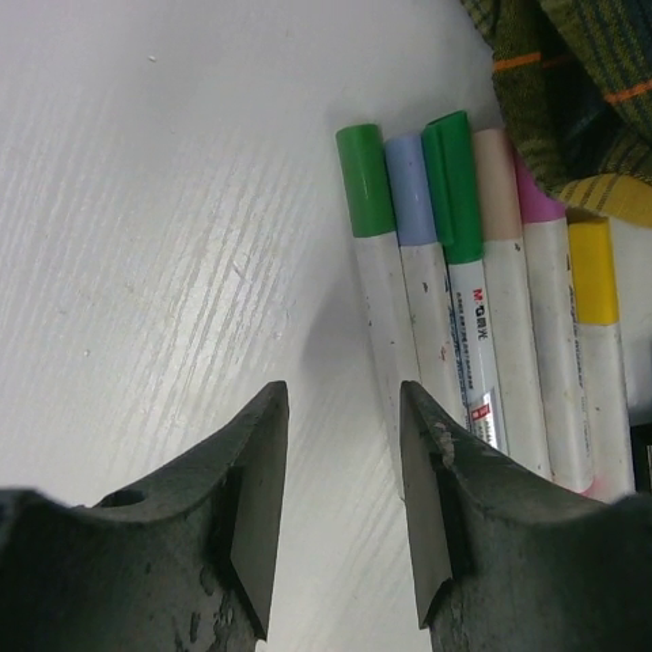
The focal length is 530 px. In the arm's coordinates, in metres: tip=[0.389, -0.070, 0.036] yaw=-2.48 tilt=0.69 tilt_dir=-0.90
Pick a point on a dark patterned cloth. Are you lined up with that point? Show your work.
Dark patterned cloth: pixel (639, 102)
Where the gripper would land if lowered vertically: (343, 372)
Gap right in the picture ~ 0.063 m
Gap up in the picture ~ 0.071 m
Picture right, in the arm's axes = (cos(yaw), sin(yaw)) = (cos(-2.48), sin(-2.48)) = (-0.789, -0.614)
Picture up, in the arm's axes = (-sin(yaw), cos(yaw)) = (0.614, -0.789)
Move = gap right * picture right + gap up * picture up = 0.063 * (-0.789, -0.614) + 0.071 * (0.614, -0.789) = (-0.006, -0.095) m
New position = tip + move = (0.389, -0.070) + (-0.006, -0.095) = (0.383, -0.165) m
Length of the move = sqrt((-0.006)**2 + (-0.095)**2) = 0.095 m
Lined up (within 0.02 m)? 0.095 >= 0.02, so no
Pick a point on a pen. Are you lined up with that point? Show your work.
Pen: pixel (359, 143)
Where the gripper would land if lowered vertically: (343, 372)
Gap right in the picture ~ 0.005 m
Gap up in the picture ~ 0.068 m
Picture right, in the arm's axes = (cos(yaw), sin(yaw)) = (cos(-2.48), sin(-2.48)) = (-0.789, -0.614)
Picture up, in the arm's axes = (-sin(yaw), cos(yaw)) = (0.614, -0.789)
Move = gap right * picture right + gap up * picture up = 0.005 * (-0.789, -0.614) + 0.068 * (0.614, -0.789) = (0.038, -0.057) m
New position = tip + move = (0.389, -0.070) + (0.038, -0.057) = (0.427, -0.127) m
Length of the move = sqrt(0.038**2 + (-0.057)**2) = 0.069 m
Lined up (within 0.02 m)? 0.069 >= 0.02, so no
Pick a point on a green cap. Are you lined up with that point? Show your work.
Green cap: pixel (446, 139)
Where the gripper would land if lowered vertically: (343, 372)
Gap right in the picture ~ 0.028 m
Gap up in the picture ~ 0.069 m
Picture right, in the arm's axes = (cos(yaw), sin(yaw)) = (cos(-2.48), sin(-2.48)) = (-0.789, -0.614)
Picture up, in the arm's axes = (-sin(yaw), cos(yaw)) = (0.614, -0.789)
Move = gap right * picture right + gap up * picture up = 0.028 * (-0.789, -0.614) + 0.069 * (0.614, -0.789) = (0.020, -0.072) m
New position = tip + move = (0.389, -0.070) + (0.020, -0.072) = (0.409, -0.142) m
Length of the move = sqrt(0.020**2 + (-0.072)**2) = 0.075 m
Lined up (within 0.02 m)? 0.075 >= 0.02, so no
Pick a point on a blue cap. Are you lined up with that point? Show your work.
Blue cap: pixel (404, 155)
Where the gripper would land if lowered vertically: (343, 372)
Gap right in the picture ~ 0.017 m
Gap up in the picture ~ 0.066 m
Picture right, in the arm's axes = (cos(yaw), sin(yaw)) = (cos(-2.48), sin(-2.48)) = (-0.789, -0.614)
Picture up, in the arm's axes = (-sin(yaw), cos(yaw)) = (0.614, -0.789)
Move = gap right * picture right + gap up * picture up = 0.017 * (-0.789, -0.614) + 0.066 * (0.614, -0.789) = (0.027, -0.063) m
New position = tip + move = (0.389, -0.070) + (0.027, -0.063) = (0.416, -0.133) m
Length of the move = sqrt(0.027**2 + (-0.063)**2) = 0.069 m
Lined up (within 0.02 m)? 0.069 >= 0.02, so no
